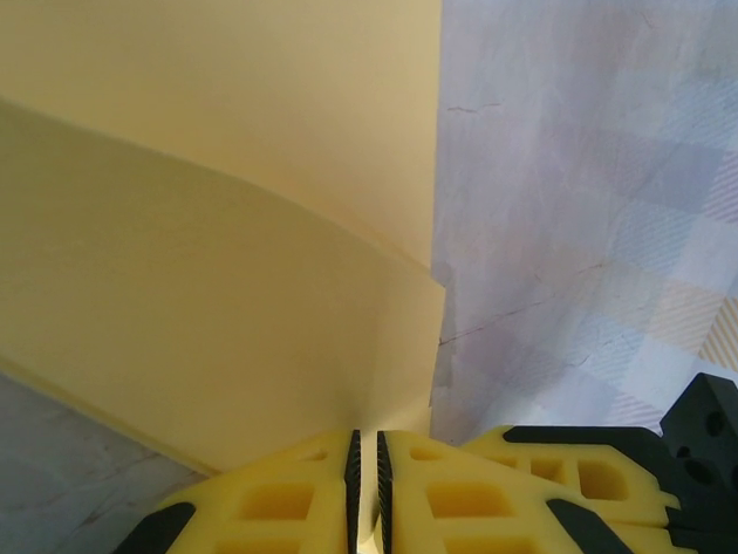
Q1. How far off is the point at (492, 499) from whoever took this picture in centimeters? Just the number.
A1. 6.9

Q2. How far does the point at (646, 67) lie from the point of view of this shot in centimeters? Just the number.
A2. 13.7

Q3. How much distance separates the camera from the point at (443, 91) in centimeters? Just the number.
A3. 8.0

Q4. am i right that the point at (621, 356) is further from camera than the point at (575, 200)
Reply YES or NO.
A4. YES.

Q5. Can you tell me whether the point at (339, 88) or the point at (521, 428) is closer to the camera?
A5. point at (339, 88)

